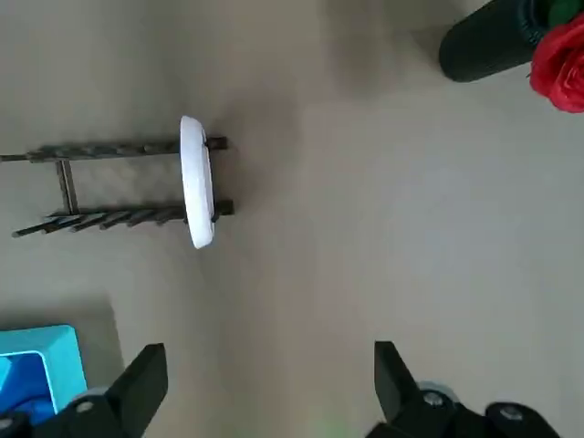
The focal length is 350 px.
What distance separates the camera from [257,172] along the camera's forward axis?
59.4 centimetres

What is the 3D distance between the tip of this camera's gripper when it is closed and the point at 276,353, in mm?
541

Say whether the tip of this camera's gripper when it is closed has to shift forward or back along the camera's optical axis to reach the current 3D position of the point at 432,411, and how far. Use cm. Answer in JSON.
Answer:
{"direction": "back", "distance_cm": 6.6}

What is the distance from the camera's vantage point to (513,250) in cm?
65.3

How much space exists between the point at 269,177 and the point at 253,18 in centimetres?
24.8

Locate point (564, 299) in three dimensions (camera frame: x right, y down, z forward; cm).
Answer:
(52.6, 15.4, 68.0)

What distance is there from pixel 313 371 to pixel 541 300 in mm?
461

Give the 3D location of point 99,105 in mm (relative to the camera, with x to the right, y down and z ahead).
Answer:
(-307, -183, 557)

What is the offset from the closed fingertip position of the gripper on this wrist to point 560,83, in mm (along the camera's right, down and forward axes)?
(253, -180, 165)

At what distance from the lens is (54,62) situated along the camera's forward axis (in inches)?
21.28

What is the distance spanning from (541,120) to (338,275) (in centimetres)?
44.3

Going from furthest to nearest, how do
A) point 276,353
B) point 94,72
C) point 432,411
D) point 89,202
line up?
point 276,353, point 89,202, point 94,72, point 432,411

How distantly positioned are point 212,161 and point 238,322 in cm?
29.3

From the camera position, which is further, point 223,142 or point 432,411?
point 223,142

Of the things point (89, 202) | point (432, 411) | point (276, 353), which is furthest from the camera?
point (276, 353)

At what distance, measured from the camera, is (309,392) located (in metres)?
0.68

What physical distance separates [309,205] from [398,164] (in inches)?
6.61

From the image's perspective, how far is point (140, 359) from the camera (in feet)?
0.41

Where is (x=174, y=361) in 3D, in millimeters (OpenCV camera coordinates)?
(-219, 261, 650)

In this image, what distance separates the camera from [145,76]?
55.3 centimetres

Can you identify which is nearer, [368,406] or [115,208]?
[115,208]

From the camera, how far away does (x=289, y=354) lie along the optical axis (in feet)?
2.17

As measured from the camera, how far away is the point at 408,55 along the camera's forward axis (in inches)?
22.56

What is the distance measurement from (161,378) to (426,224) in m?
0.58

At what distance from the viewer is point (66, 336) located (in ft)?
1.95

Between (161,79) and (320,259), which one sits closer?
(161,79)

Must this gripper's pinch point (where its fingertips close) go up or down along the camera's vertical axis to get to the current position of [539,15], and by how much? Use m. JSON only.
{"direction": "up", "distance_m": 0.282}
